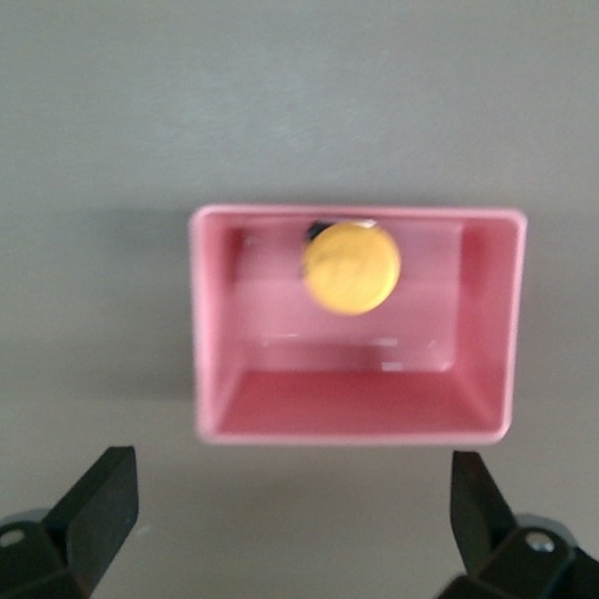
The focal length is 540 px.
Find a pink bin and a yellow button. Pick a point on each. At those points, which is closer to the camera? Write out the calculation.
Pink bin: at (353, 426), depth ≈ 25.9 cm
Yellow button: at (353, 267), depth ≈ 22.4 cm
Comparison: 22.4 < 25.9
Closer: yellow button
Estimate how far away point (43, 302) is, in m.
0.303
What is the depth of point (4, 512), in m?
0.324
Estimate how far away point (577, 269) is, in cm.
31.5
